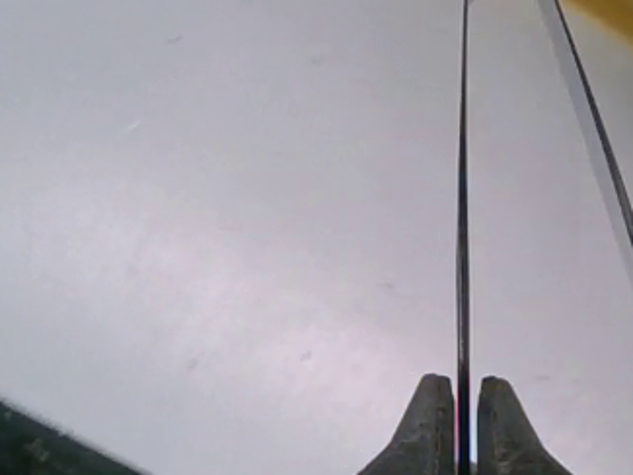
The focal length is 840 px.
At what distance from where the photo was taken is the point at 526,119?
0.221 meters

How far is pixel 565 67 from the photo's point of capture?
21.6 cm

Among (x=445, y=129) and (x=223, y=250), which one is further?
(x=223, y=250)

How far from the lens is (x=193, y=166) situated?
0.242m

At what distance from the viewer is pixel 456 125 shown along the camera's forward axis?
0.225 meters

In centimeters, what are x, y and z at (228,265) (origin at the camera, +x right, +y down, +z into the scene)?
(-2.4, 0.8, 24.7)

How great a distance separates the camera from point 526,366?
235mm

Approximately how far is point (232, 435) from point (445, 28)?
0.438 feet

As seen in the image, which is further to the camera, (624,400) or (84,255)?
(84,255)

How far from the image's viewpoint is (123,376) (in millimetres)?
261

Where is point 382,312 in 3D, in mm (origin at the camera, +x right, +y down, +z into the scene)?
(19, 22, 240)

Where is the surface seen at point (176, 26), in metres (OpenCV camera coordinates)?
(-0.035, -0.055, 0.235)

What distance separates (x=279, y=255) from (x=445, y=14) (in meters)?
0.080

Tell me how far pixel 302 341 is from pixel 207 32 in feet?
0.290

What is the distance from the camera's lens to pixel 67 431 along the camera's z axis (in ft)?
0.883

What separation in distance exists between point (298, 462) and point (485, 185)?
10.1 cm

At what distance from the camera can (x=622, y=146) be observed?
0.217 meters

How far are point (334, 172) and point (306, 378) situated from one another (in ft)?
0.202

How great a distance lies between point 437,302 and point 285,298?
0.043 m

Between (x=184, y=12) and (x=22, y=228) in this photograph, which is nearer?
(x=184, y=12)

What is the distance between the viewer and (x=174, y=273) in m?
0.251
